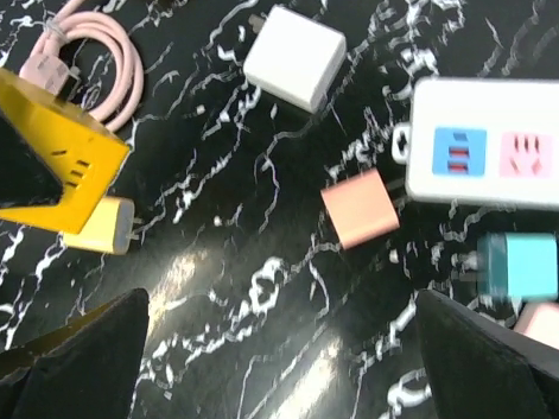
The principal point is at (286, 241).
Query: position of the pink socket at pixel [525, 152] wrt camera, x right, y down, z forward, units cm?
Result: [15.6, -5.8, 30.0]
